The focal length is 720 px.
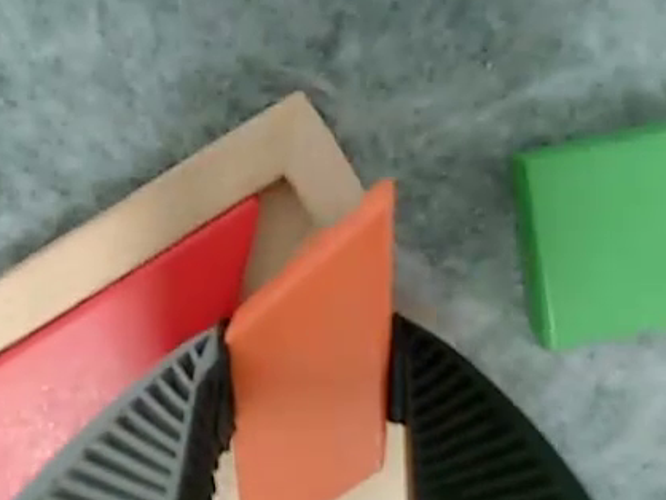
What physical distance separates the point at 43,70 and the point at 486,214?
0.265 ft

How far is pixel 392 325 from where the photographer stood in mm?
121

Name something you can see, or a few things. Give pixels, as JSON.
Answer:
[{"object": "red triangle", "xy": [64, 381]}, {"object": "tray", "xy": [303, 134]}]

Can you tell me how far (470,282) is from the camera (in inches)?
5.50

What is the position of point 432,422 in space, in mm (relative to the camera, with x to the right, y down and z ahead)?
(14, 24, 102)

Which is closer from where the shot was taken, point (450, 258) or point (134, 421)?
point (134, 421)

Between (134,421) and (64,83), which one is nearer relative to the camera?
(134,421)

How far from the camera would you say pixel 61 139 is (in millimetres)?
122

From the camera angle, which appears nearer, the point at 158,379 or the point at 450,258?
the point at 158,379

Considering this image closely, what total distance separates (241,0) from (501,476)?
82 millimetres

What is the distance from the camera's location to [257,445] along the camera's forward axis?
126mm

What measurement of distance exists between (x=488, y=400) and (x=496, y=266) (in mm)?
39

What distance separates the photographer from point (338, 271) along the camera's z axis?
0.360 feet

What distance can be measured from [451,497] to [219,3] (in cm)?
8.2

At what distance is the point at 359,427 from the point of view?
126 millimetres

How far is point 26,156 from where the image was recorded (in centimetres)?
12.3

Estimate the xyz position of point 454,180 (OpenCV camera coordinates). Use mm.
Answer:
(22, -13, 131)

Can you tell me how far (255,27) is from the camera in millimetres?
119
